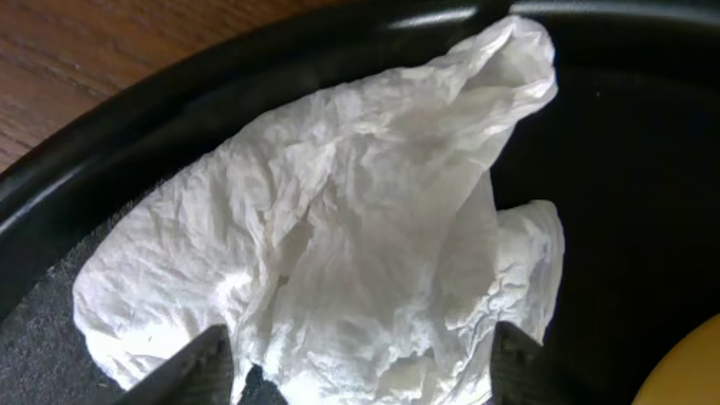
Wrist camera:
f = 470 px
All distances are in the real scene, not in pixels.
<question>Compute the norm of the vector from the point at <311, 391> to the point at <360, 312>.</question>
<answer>Roughly 19 mm in a straight line.</answer>
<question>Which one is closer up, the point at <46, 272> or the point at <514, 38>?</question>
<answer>The point at <514, 38> sits closer.</answer>
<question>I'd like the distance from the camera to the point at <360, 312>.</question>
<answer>Estimated at 87 mm.</answer>
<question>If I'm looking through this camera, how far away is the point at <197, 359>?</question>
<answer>Estimated at 78 mm.</answer>
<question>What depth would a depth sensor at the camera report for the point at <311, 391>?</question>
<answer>Its depth is about 91 mm.</answer>
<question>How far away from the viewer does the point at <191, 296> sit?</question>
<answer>The camera is 94 mm from the point at <191, 296>.</answer>
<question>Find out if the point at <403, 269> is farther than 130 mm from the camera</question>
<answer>No.</answer>
